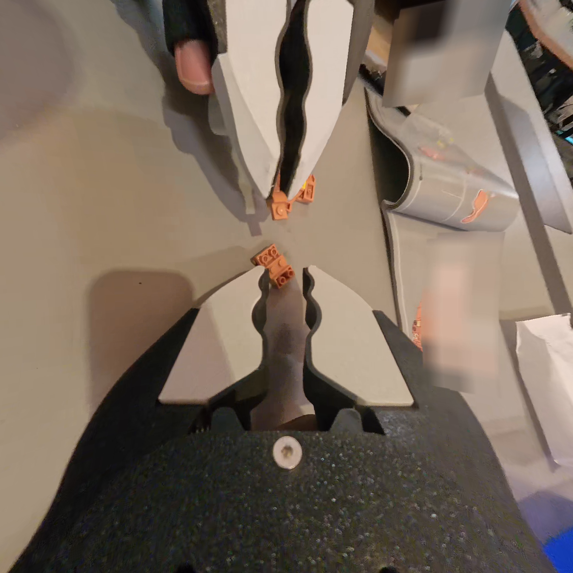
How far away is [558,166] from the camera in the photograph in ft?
1.40

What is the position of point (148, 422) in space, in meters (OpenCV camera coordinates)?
(-0.033, 0.033, 0.058)

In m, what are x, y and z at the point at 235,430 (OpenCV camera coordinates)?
(-0.012, 0.034, 0.056)

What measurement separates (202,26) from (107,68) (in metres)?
0.10

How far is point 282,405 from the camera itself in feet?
0.46

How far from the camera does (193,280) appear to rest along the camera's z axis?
0.458ft

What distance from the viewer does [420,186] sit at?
190 millimetres

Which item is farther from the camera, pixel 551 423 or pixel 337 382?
pixel 551 423

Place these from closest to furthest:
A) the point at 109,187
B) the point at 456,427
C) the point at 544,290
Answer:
the point at 456,427 → the point at 109,187 → the point at 544,290

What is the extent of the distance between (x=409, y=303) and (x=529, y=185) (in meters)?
0.35

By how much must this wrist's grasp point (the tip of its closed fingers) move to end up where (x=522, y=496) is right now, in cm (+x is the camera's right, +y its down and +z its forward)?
(18.3, 17.2, 4.2)

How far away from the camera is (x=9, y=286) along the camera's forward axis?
4.26 inches

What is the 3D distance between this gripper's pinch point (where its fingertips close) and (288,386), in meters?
0.07

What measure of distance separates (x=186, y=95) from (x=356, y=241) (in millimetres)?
165

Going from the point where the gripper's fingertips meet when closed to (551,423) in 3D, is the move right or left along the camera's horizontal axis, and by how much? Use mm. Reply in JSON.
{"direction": "right", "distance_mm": 224}

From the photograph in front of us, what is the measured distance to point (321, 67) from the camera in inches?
4.44

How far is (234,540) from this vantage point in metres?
0.04

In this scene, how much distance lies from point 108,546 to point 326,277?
0.331 feet

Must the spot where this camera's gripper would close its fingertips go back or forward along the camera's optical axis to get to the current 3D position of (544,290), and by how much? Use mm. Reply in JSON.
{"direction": "forward", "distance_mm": 143}

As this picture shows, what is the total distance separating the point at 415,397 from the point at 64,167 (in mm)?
192

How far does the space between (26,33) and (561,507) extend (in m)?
0.51

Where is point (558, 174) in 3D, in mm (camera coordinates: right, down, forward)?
(471, -194, 415)

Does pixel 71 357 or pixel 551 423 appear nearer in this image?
pixel 71 357

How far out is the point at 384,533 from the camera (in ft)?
0.13

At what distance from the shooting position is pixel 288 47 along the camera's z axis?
11.5 cm

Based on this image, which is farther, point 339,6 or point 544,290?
point 544,290

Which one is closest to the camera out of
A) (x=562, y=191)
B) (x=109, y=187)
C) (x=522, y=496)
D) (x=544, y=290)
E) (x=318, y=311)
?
(x=318, y=311)
